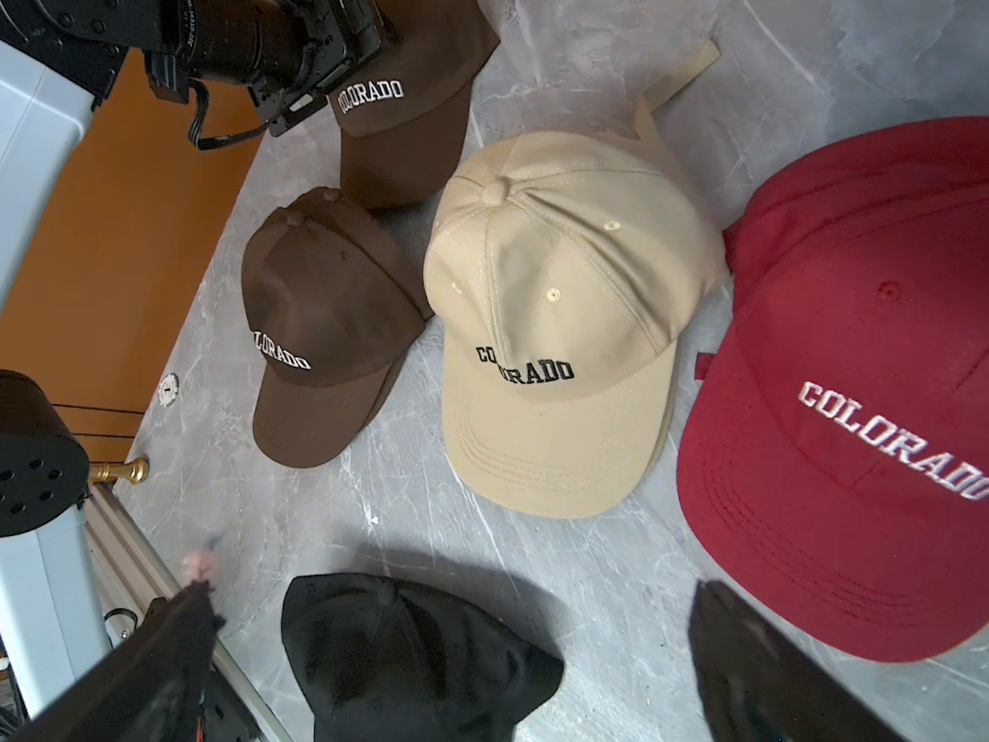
Aligning the TCP with the beige cap seen at 576,263 requires a shift to the right.
The left-right offset of the red cap seen at 927,404 with respect to the end effector is 19.8 cm right.
The distance separating the brown cap seen at 339,311 from the fingertips is 32.4 cm.
Along its own axes, the gripper should go toward the plain black fabric baseball cap seen at 417,675 by 2.5 cm left and 24.3 cm down.
